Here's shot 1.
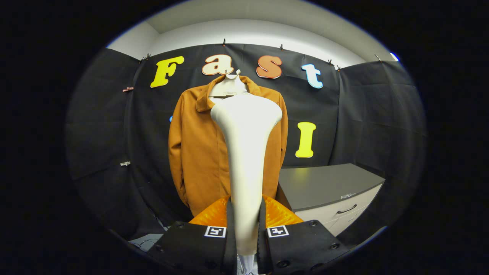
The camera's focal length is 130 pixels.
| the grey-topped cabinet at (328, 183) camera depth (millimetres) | 377 |
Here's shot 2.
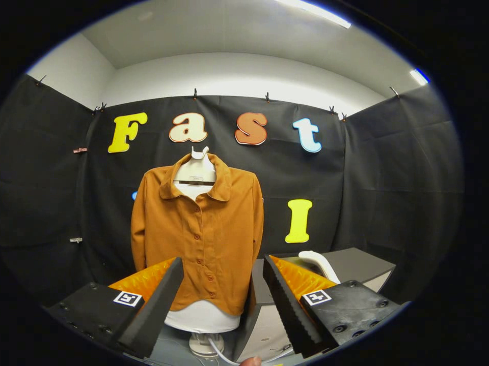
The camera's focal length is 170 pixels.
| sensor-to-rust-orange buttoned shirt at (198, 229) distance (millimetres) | 465 |
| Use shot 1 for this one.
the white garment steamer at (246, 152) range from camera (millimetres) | 115 |
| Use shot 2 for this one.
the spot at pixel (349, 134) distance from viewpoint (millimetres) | 1071 |
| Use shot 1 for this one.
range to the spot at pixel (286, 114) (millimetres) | 432 |
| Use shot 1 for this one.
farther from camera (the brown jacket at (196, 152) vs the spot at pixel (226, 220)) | brown jacket at (196, 152) |
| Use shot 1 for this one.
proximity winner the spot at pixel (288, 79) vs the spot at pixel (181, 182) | spot at pixel (181, 182) |
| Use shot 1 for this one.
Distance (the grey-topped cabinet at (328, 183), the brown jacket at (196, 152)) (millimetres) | 502 |
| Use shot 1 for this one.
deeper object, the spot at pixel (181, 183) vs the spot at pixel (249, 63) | spot at pixel (249, 63) |
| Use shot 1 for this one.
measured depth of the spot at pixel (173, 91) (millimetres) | 692 |
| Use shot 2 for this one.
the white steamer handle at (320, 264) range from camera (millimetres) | 443 |
